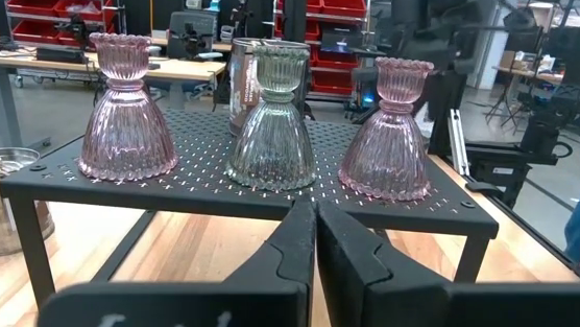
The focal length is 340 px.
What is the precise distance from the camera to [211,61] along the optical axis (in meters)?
2.584

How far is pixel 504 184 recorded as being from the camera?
2.573 feet

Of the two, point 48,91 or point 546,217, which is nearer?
point 546,217

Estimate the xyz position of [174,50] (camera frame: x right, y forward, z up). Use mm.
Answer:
(-828, 2391, 808)

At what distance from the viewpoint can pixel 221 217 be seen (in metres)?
0.439

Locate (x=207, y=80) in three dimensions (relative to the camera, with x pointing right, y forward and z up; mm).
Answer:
(-481, 1940, 477)

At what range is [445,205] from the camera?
0.232 meters

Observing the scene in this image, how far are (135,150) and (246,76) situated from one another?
11.5cm

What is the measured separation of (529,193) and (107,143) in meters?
2.969

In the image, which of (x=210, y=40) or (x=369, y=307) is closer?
(x=369, y=307)

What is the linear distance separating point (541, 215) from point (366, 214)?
8.364ft

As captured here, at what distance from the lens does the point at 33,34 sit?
3505mm

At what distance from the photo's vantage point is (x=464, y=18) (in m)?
0.471

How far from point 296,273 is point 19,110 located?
4274 mm

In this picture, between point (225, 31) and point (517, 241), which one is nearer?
point (517, 241)

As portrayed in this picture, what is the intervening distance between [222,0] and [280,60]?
376.1 centimetres

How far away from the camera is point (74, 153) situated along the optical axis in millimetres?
247

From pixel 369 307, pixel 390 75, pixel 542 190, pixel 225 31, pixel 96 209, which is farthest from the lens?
pixel 225 31

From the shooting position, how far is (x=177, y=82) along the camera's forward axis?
7.333 ft

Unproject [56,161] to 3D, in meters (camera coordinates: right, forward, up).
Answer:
(-0.165, 0.234, 0.001)

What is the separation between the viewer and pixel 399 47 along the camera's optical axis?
0.516 metres

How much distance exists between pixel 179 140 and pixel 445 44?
15.69 inches

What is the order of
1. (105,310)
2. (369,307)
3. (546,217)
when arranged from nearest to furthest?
(105,310), (369,307), (546,217)
